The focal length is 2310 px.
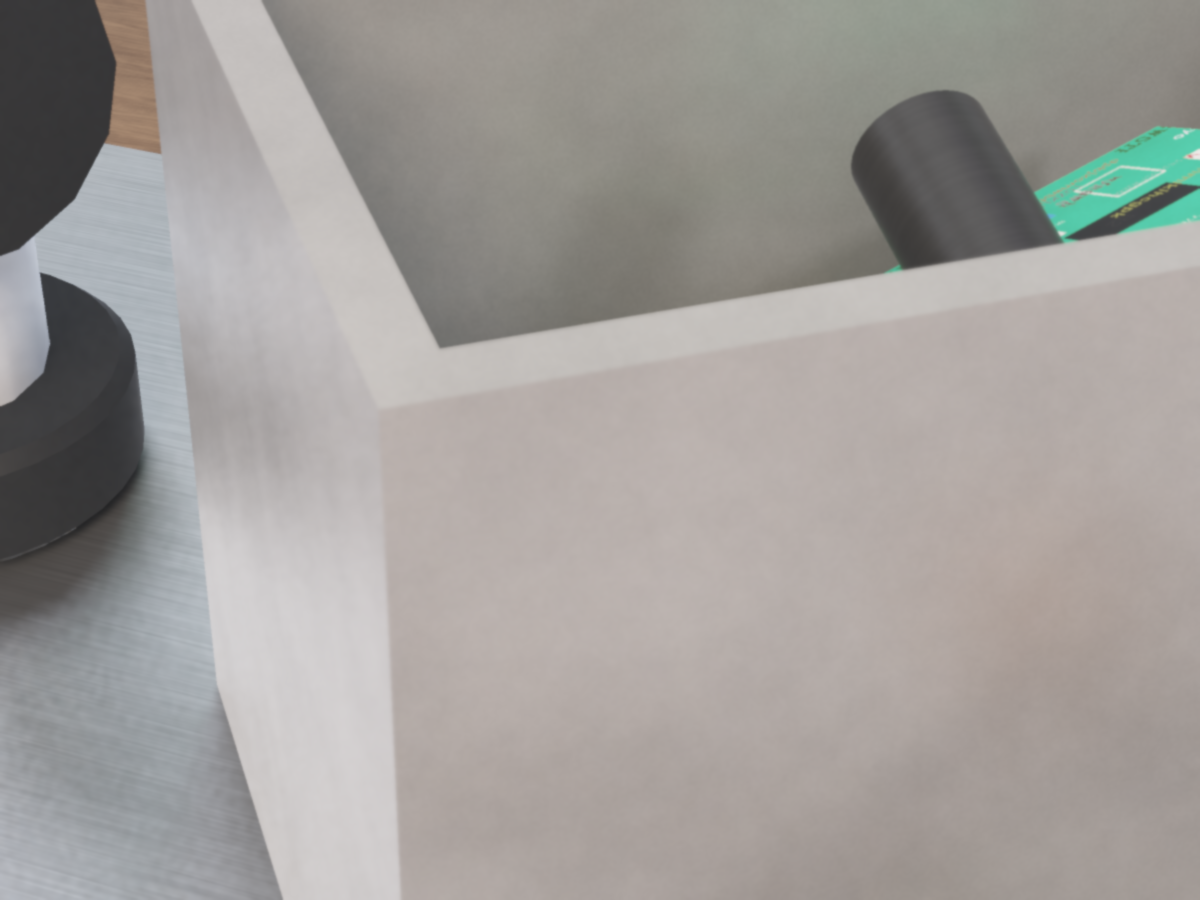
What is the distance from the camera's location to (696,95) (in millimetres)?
528

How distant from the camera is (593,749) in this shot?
14.40 inches

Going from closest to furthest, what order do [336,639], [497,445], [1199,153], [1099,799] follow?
[497,445] < [336,639] < [1099,799] < [1199,153]

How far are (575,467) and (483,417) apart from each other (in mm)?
18

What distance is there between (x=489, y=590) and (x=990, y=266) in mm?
90

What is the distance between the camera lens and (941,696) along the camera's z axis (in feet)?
1.266

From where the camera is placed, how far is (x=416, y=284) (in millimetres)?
532

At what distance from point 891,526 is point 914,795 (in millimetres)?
62

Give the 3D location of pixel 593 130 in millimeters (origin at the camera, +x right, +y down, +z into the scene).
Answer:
(-1, -73, 524)

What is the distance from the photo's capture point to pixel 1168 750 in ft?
1.359

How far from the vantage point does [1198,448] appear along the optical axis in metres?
0.372

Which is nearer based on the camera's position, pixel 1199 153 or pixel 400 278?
pixel 400 278

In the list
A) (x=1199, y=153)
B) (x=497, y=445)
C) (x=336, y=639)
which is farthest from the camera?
(x=1199, y=153)

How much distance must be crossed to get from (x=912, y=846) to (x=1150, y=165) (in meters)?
0.182

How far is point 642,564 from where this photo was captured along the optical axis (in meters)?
0.347

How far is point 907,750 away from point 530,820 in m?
0.067

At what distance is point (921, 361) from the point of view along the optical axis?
1.122 ft

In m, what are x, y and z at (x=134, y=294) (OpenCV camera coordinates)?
(-0.151, -0.050, 0.748)

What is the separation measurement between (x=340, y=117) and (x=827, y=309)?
0.194 m

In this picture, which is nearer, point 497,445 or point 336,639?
point 497,445

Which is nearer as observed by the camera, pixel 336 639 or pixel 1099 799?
pixel 336 639

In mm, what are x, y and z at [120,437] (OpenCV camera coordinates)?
(-135, -4, 649)

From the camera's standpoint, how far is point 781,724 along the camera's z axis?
37.7 centimetres
